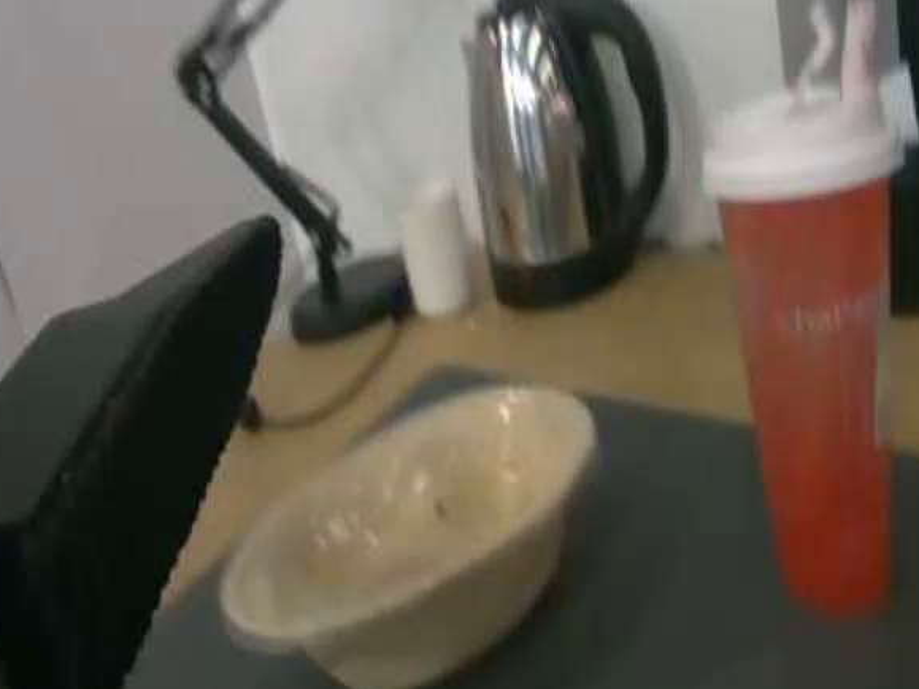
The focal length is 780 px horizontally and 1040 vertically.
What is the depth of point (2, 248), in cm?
101.6
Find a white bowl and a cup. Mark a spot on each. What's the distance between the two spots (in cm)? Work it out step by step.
White bowl: pixel (426, 489), depth ~ 48.7 cm
Cup: pixel (802, 164), depth ~ 32.0 cm
Gap in the image plane ~ 22.9 cm
Depth gap = 48.7 - 32.0 = 16.7 cm
Straight-line distance = sqrt(gap in the image plane**2 + depth gap**2) = sqrt(22.9**2 + 16.7**2) = 28.3 cm
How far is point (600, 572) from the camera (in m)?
0.45
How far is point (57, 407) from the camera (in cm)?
8.2
